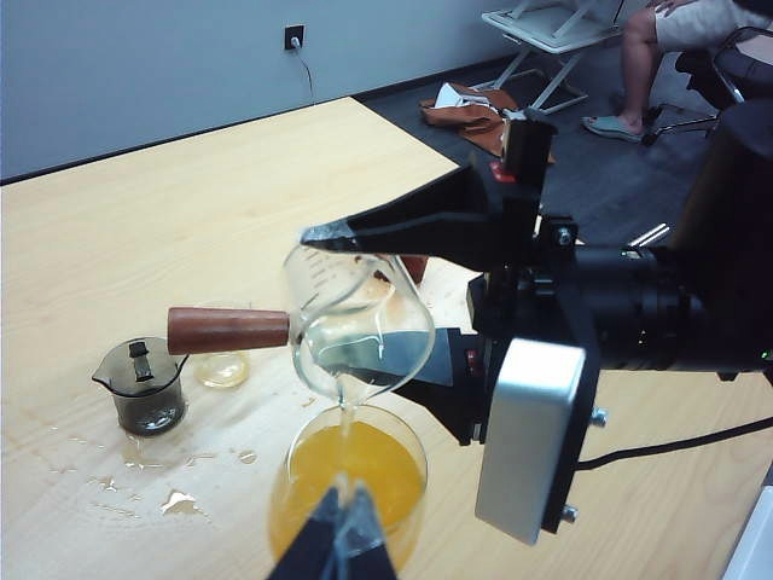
fingertip-to-reddish-brown handle at pixel <197, 331> lateral offset: 0.069 m to the left
claw tip to the pale yellow liquid at pixel <366, 453> distance: 0.185 m
fingertip plane to the reddish-brown handle at pixel <197, 331>: 0.112 m
